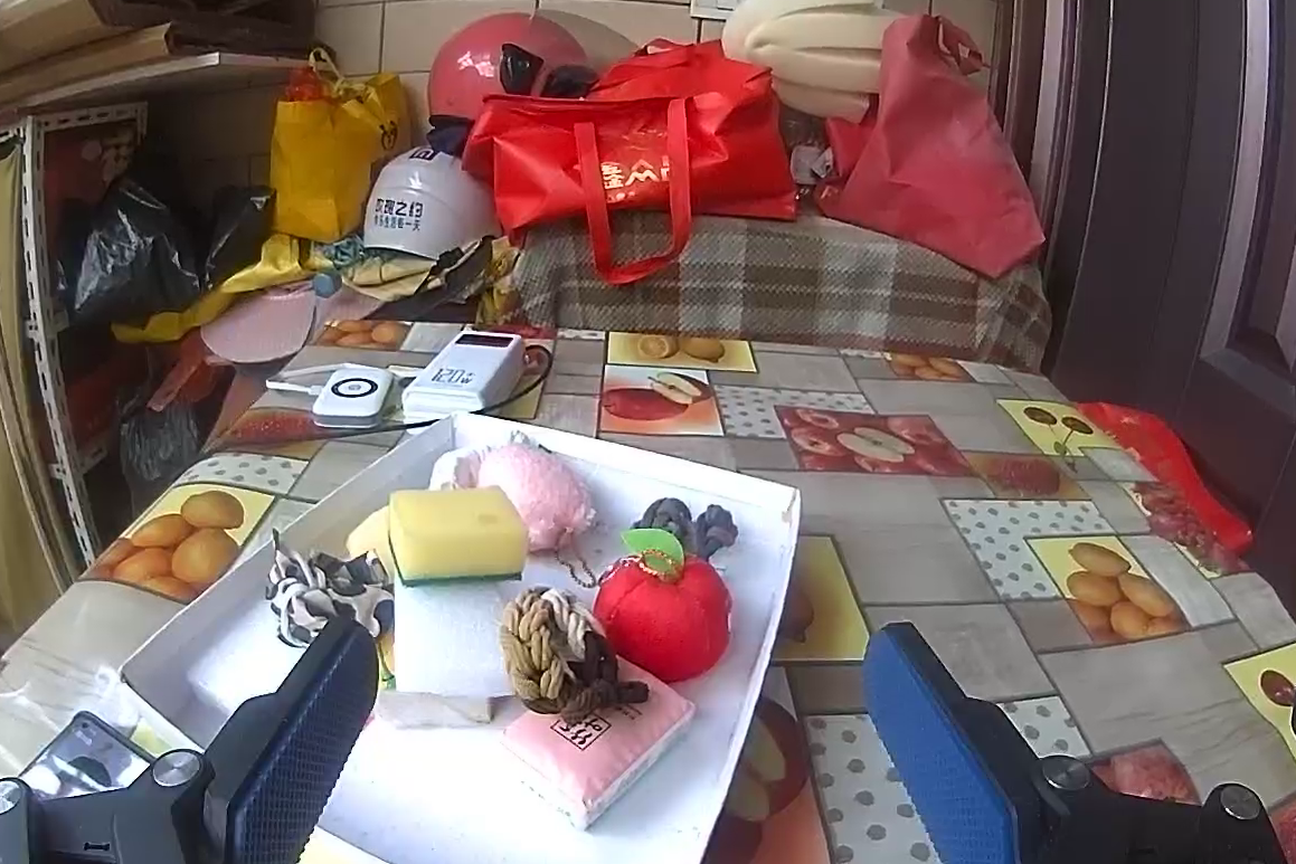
Plotting raw top-origin pixel (x, y) centers on a standard y-up chart, which point sits nearer the chart's bottom, the yellow sponge block at (x=445, y=533) or the pink pouch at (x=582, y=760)?
The yellow sponge block.
On a centred gripper, which side is a bumper pad against the white tray at (x=445, y=816) least needed, left or right?
Right.
